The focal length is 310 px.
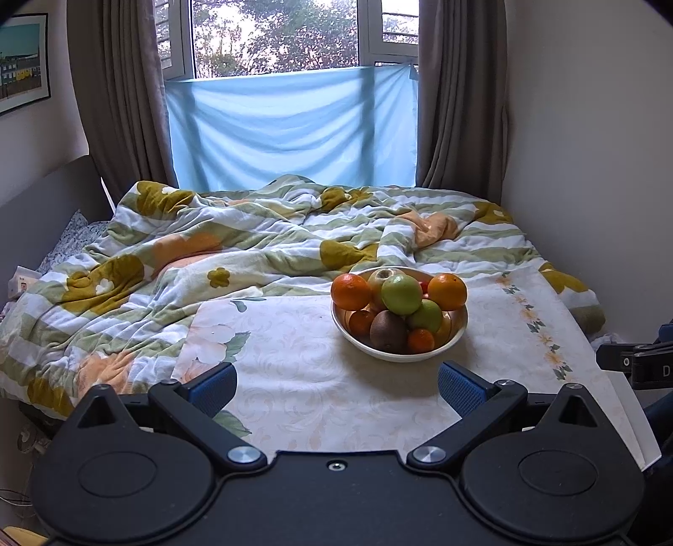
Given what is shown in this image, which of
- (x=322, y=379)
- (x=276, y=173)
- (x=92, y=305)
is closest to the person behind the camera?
(x=322, y=379)

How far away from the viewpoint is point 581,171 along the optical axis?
78.3 cm

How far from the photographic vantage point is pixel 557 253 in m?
1.000

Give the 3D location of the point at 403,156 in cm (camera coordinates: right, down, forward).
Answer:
(35.8, -73.7, 155.2)

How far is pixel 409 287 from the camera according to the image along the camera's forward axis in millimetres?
397

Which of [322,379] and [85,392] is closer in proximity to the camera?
[322,379]

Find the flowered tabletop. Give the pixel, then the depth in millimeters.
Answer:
(295, 378), 390 millimeters

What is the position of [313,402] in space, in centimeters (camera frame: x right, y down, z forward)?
(-2.8, 13.1, 36.3)

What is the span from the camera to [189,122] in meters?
1.333

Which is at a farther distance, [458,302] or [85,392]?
[85,392]

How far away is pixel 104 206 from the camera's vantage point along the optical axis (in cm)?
128.0

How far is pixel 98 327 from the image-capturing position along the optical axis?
2.307ft

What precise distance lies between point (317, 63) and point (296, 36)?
0.191 meters

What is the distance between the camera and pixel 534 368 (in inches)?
14.85

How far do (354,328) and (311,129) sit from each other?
1.344 metres

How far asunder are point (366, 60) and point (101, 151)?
141.9 cm

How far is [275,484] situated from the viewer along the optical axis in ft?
0.175

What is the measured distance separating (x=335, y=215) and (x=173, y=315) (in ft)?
2.306
